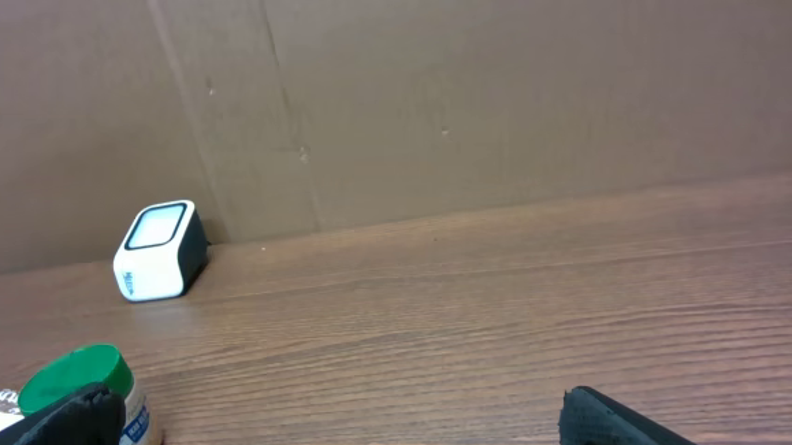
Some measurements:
Input: Approach-axis distance from fingertips to the jar, please.
Output: 17.5 cm
Input: sideways offset the jar vs gripper
Output: left by 18.2 cm
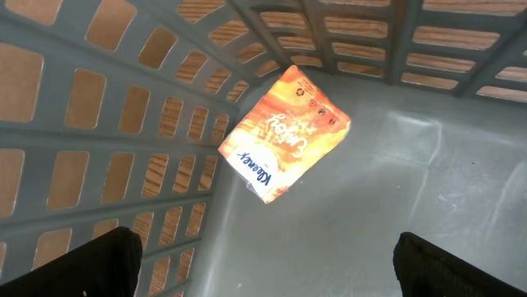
Input: Approach-axis distance from fingertips to the grey basket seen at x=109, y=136, please.
Output: 4.1 cm
Input: sideways offset the grey basket vs gripper
Output: left by 7.1 cm
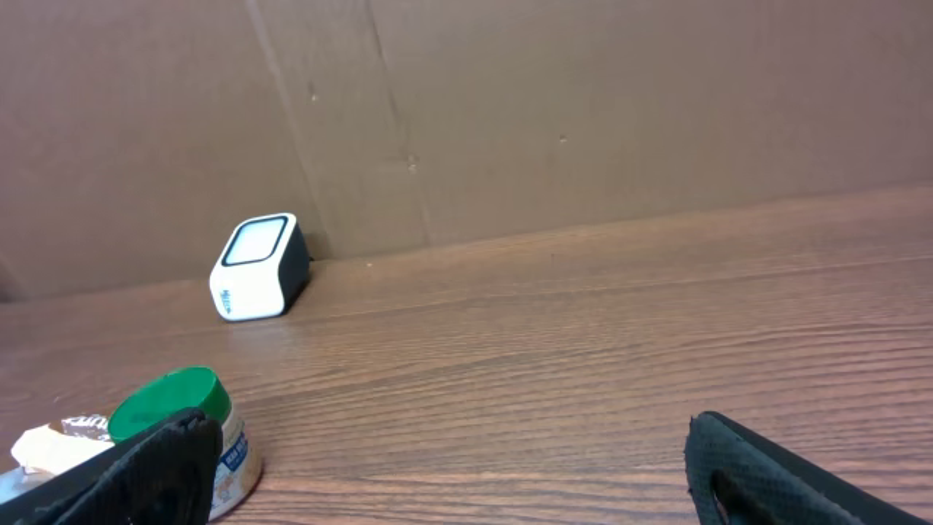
Input: Approach-axis distance from fingertips to the jar, please.
Output: 17.4 cm
Input: sideways offset the jar vs gripper
Output: left by 18.4 cm
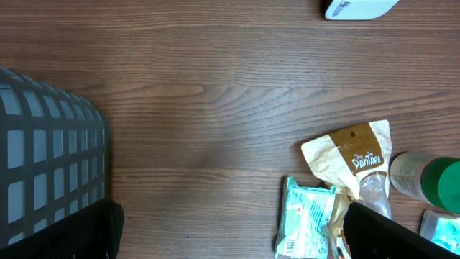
Input: Approach-axis distance from fingertips to the grey basket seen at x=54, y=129, please.
Output: 10.7 cm
Input: sideways offset the jar vs gripper
Output: right by 24.7 cm
